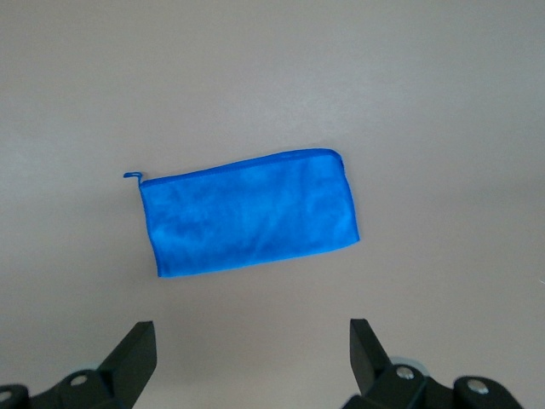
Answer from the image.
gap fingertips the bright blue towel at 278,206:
0.314 m
